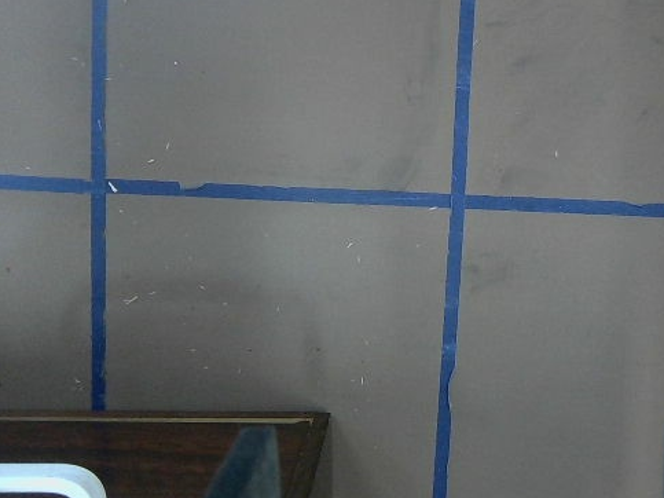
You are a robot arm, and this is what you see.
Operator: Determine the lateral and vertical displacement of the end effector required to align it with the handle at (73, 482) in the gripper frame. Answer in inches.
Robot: You'd move 6.5 in to the left and 3.0 in down.
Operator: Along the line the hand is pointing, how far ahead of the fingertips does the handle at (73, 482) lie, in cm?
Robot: Close to 10.9 cm.
